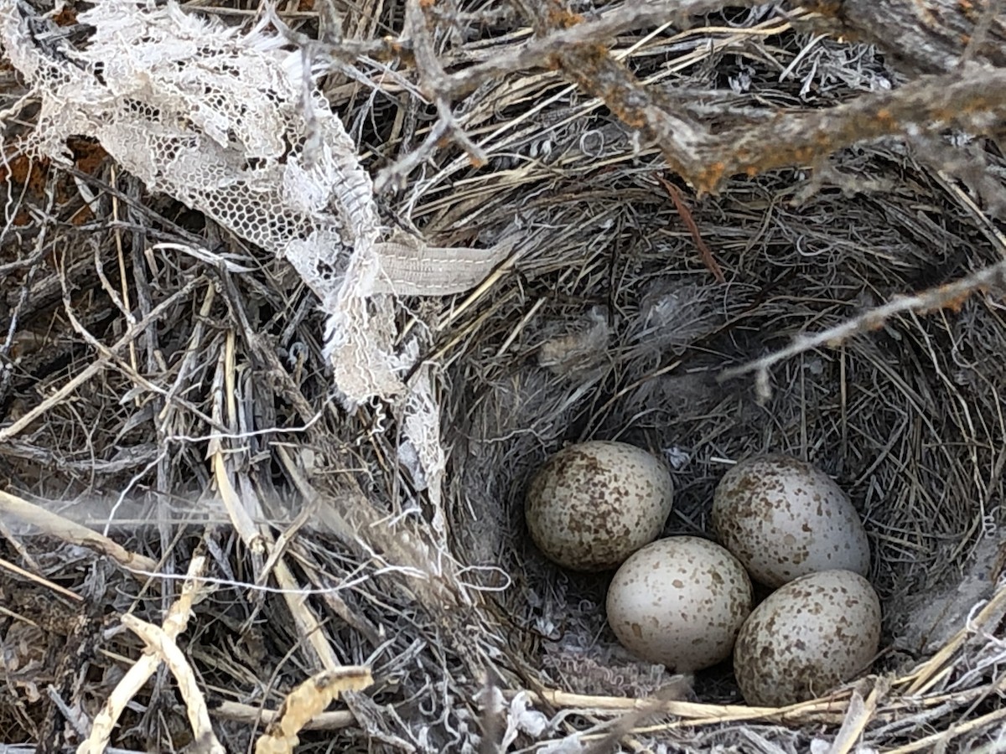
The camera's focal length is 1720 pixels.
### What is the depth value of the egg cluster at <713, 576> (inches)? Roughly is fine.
9 inches from the camera.

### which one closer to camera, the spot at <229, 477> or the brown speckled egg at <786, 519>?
Pretty sure it's the spot at <229, 477>.

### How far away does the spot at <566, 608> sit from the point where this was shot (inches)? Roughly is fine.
The spot at <566, 608> sits about 10 inches away.

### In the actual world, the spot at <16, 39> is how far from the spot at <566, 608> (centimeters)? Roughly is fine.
It comes to 11 centimeters.

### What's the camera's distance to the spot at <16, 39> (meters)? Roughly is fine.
Roughly 0.20 meters.

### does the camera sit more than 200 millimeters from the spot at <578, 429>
Yes.

